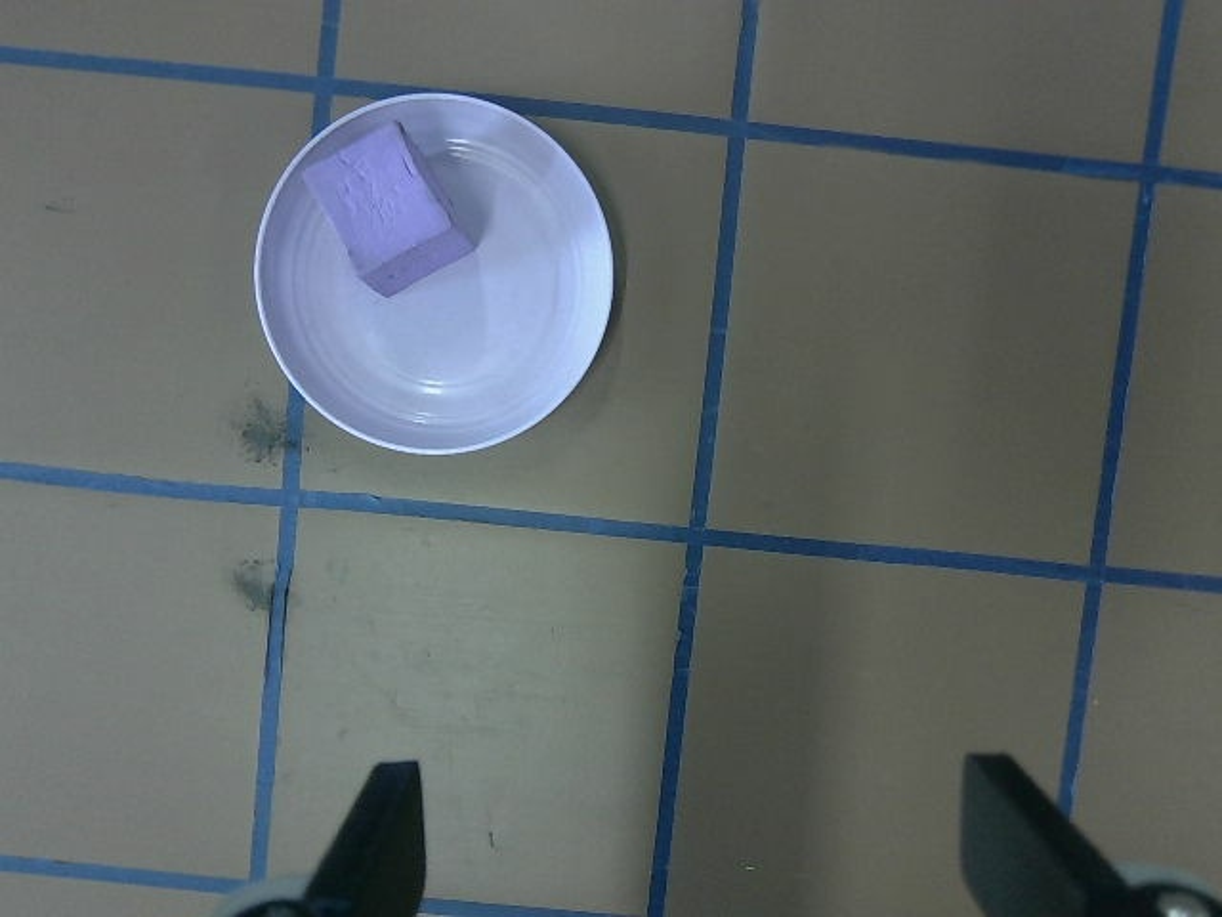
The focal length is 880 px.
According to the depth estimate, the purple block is 45.1 centimeters from the camera.
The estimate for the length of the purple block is 7.7 centimeters.
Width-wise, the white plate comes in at 19.9 centimeters.
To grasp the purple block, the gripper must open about 5.5 centimeters.
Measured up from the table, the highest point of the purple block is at 6.5 centimeters.
